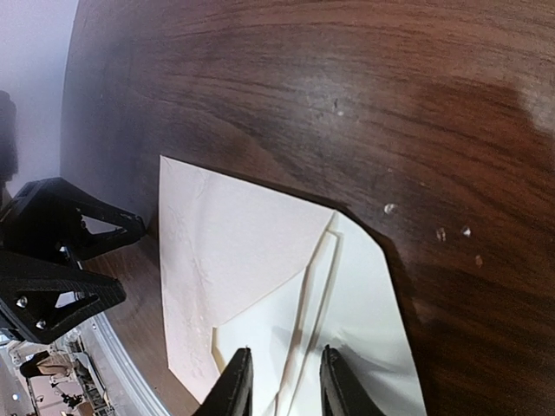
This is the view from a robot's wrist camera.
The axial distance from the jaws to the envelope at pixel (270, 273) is 1 inch.
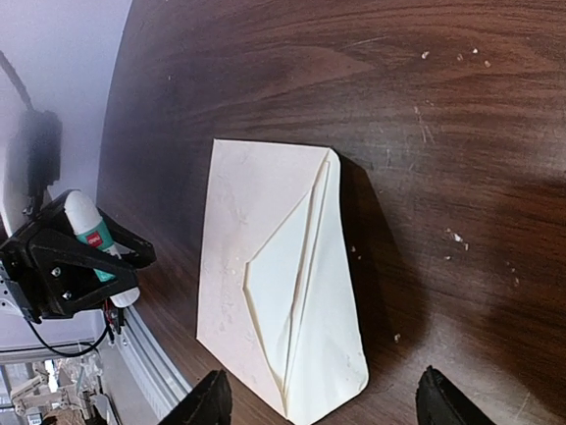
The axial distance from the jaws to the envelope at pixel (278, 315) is 3 inches.
